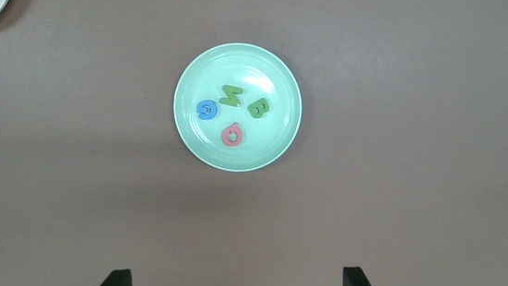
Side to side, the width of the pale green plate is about 199 mm.
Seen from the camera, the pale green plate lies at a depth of 572 mm.
